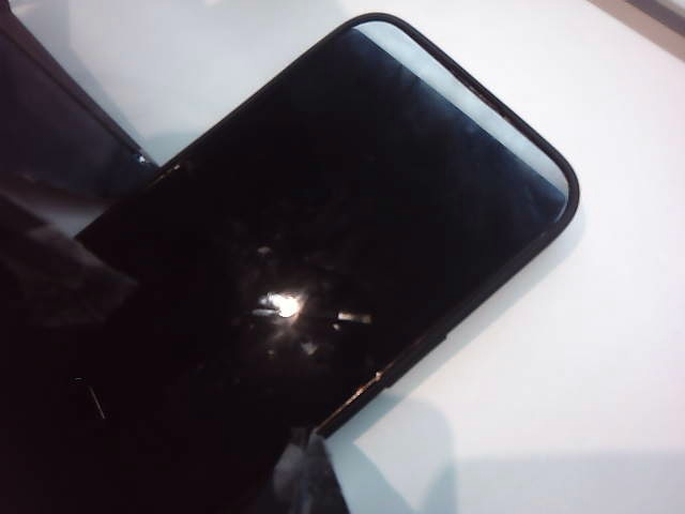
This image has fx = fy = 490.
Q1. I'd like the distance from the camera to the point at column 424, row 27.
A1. 14.3 centimetres

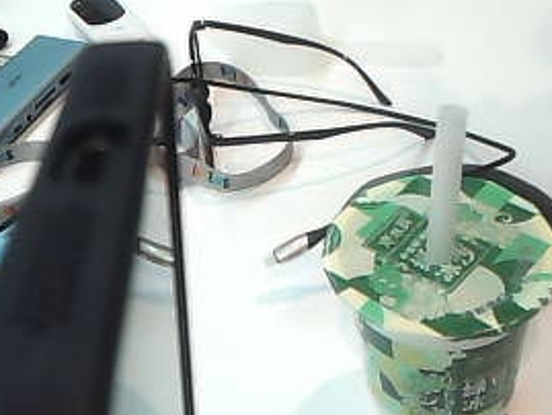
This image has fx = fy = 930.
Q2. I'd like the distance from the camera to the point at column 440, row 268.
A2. 37.4 centimetres

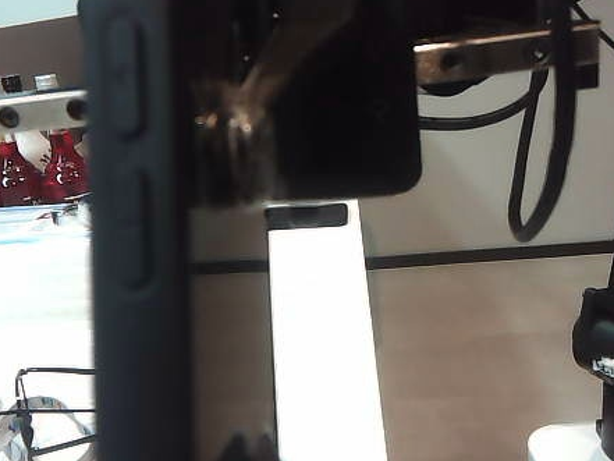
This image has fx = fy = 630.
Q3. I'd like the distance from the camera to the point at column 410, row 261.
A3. 255.3 centimetres

